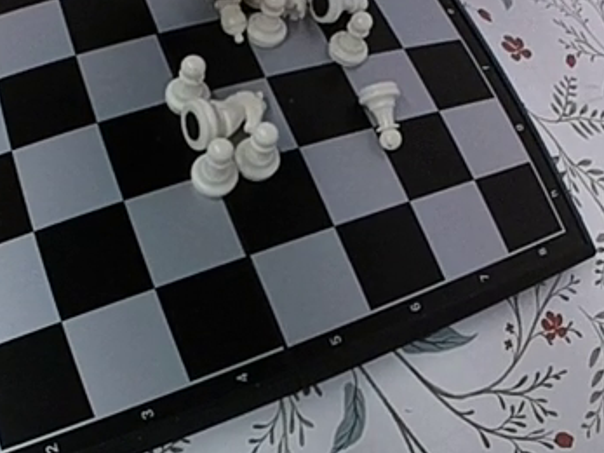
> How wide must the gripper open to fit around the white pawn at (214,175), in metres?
It's about 0.015 m across.
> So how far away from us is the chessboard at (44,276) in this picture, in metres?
About 0.180 m from the camera.
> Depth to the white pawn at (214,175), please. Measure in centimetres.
The depth is 19.0 cm.
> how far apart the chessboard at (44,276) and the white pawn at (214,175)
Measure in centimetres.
It comes to 6.4 cm.
